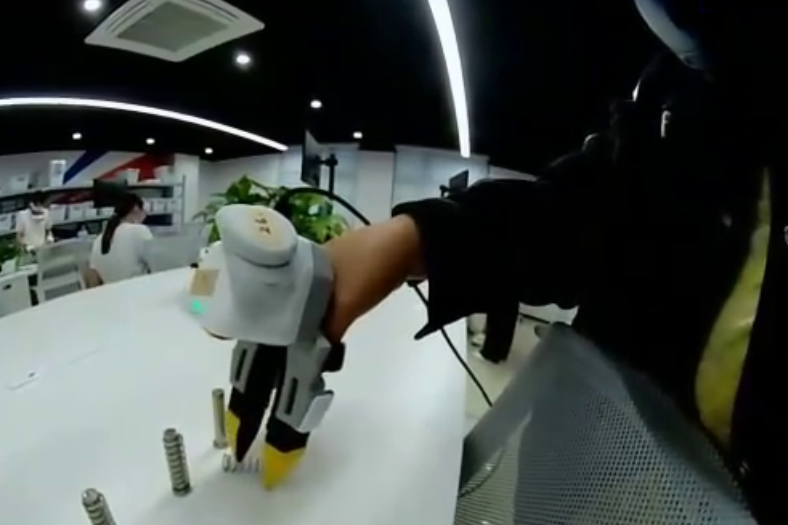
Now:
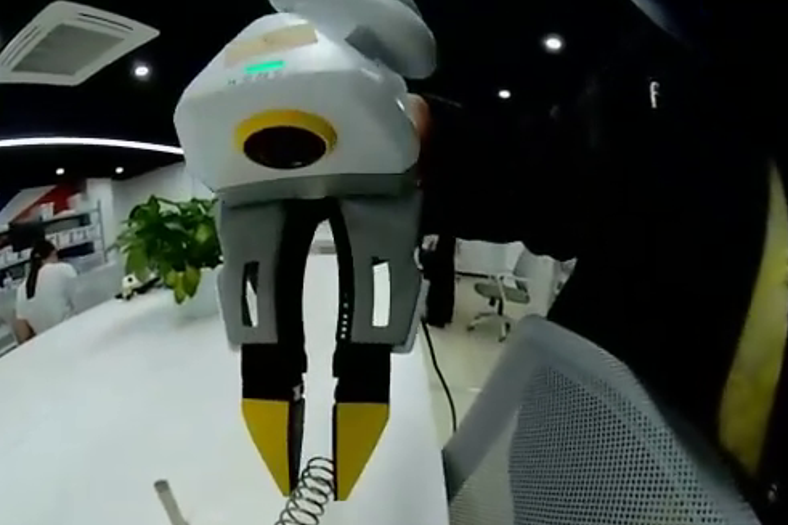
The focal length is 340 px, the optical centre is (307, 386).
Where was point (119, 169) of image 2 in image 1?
[209, 150]
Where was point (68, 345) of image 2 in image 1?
[139, 296]
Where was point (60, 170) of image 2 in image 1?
[150, 140]
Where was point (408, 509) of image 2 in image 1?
[423, 473]
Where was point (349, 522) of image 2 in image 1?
[368, 470]
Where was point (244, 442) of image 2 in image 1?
hidden
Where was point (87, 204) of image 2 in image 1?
[172, 177]
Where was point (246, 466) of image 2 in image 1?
hidden
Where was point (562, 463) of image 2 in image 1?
[565, 447]
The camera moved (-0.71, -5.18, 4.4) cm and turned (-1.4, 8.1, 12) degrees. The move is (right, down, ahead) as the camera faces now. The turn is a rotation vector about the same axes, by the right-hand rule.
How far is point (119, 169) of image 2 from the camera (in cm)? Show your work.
Same point in image 1: (209, 150)
Lens distortion: too large to triangulate
Depth ≈ 462.8 cm
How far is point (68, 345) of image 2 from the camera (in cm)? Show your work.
Same point in image 1: (139, 296)
Lens distortion: too large to triangulate
Depth ≈ 74.9 cm
